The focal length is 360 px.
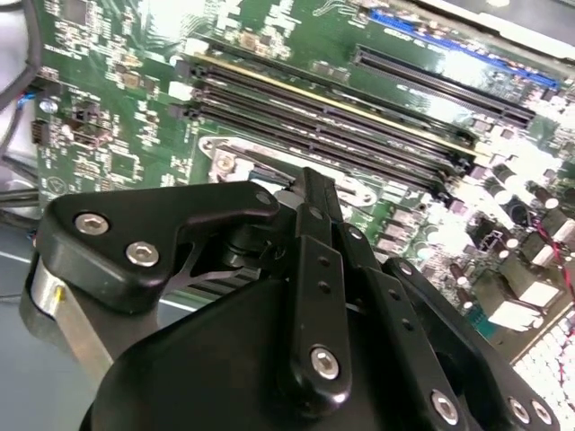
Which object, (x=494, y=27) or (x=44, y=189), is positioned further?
(x=44, y=189)

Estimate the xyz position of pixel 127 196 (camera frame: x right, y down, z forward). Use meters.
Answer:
(-0.039, -0.004, 0.086)

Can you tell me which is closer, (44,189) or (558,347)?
(558,347)

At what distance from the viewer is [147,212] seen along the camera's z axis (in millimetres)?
85

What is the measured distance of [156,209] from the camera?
87 millimetres

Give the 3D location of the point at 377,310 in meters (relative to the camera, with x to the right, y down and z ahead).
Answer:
(0.023, 0.024, 0.089)

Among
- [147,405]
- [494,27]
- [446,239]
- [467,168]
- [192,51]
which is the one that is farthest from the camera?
[446,239]

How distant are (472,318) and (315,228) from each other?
0.185 meters

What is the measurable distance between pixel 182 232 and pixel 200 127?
0.118m

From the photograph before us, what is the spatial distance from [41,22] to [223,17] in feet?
0.296

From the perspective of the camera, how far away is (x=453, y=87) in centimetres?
16.3

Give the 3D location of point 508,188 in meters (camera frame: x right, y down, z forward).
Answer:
(0.119, -0.013, 0.188)

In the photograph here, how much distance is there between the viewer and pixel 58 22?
0.561 ft

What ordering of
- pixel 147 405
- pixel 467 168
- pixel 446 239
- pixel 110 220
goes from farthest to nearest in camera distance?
pixel 446 239, pixel 467 168, pixel 110 220, pixel 147 405

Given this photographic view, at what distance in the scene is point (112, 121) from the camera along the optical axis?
195 millimetres

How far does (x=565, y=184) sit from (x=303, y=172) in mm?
150

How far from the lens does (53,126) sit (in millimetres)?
199

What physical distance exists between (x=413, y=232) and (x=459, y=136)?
64 mm

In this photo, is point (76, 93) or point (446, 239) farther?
point (446, 239)

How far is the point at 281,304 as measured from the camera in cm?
8.3

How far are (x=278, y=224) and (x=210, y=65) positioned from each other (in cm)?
9.6

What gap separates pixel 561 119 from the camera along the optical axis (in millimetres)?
176

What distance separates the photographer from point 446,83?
163 millimetres
